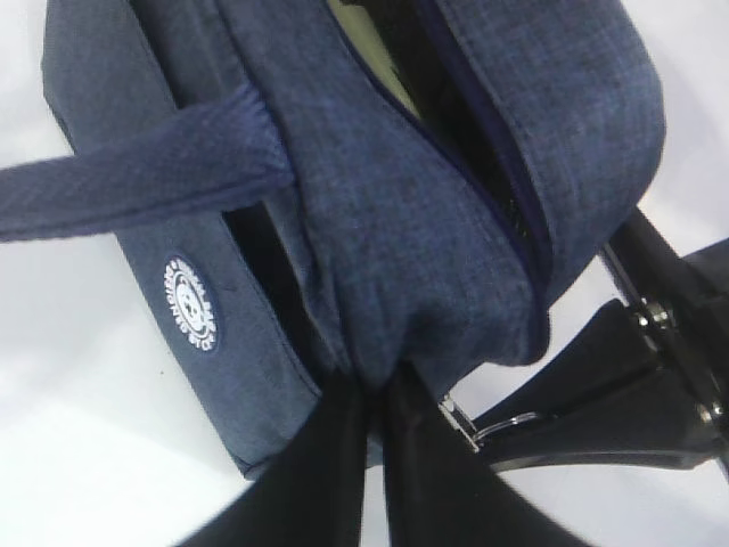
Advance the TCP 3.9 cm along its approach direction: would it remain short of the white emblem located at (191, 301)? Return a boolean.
False

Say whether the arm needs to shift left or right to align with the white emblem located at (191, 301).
From what I can see, left.

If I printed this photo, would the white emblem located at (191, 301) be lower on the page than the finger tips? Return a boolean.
False.

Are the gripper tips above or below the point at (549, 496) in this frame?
In the frame, the gripper tips are above the point at (549, 496).

